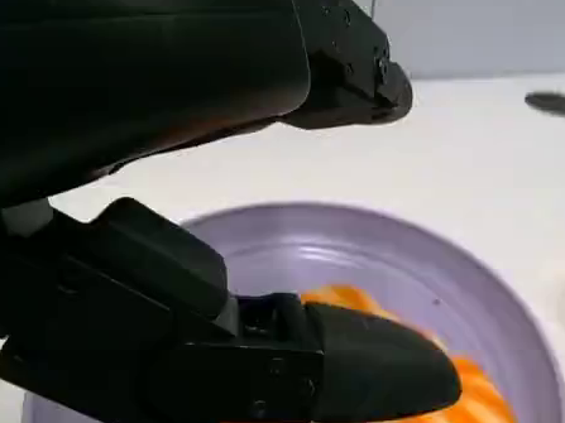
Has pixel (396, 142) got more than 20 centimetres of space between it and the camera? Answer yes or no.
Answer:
Yes
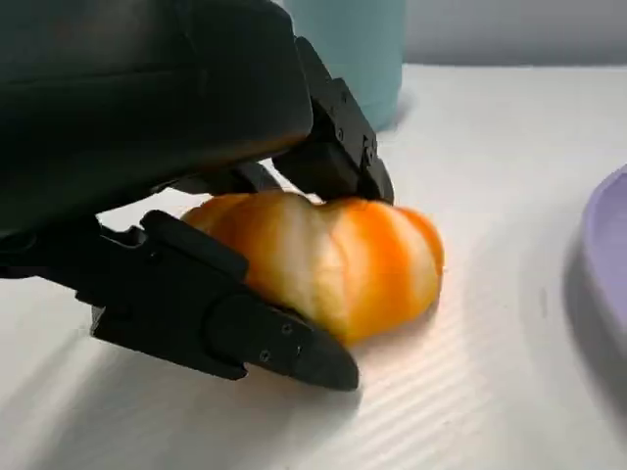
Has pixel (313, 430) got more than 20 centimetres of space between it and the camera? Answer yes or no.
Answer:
No
